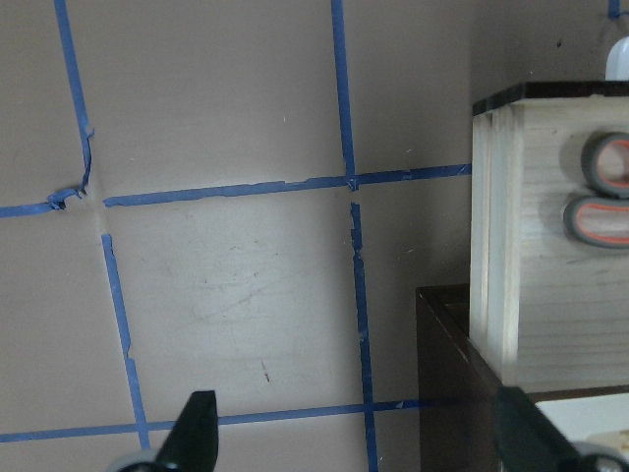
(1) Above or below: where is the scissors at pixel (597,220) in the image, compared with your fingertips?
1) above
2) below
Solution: 1) above
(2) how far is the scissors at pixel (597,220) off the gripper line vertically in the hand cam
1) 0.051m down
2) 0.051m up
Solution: 2) 0.051m up
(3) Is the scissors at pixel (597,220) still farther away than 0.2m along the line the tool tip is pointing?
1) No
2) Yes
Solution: 1) No
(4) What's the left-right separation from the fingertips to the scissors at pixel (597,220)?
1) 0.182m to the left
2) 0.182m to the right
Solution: 2) 0.182m to the right
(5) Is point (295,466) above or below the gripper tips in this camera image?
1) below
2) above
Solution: 1) below
